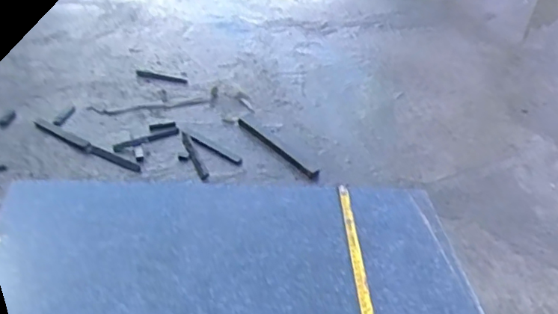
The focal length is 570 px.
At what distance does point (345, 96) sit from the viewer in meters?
1.55

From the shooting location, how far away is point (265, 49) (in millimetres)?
1774

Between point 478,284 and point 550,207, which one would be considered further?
point 550,207

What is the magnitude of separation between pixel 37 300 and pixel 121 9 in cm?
157.0

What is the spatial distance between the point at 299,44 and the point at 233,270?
1.24m

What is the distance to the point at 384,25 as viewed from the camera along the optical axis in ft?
6.39

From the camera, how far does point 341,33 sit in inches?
74.39

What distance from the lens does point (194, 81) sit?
5.154ft

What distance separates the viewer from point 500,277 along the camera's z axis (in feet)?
3.45

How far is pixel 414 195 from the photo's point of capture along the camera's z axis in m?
0.84

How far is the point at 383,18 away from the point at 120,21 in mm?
903

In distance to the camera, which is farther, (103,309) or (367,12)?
(367,12)

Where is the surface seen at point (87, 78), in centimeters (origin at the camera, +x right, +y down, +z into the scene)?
(-51.2, -21.0, 150.8)

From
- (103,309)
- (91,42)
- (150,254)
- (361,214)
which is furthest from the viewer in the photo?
(91,42)

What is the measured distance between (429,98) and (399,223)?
33.91 inches

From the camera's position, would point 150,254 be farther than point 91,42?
No

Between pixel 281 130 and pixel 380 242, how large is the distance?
0.67 metres

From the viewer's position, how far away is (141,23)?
1.91m

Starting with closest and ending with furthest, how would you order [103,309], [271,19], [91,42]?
[103,309], [91,42], [271,19]

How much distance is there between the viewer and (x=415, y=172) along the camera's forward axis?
1.30m

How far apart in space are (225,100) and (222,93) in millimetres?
53

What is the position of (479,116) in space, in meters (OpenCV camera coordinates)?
(0.545, -0.111, 1.534)

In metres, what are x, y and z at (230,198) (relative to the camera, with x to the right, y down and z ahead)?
(-0.069, 0.058, 0.792)
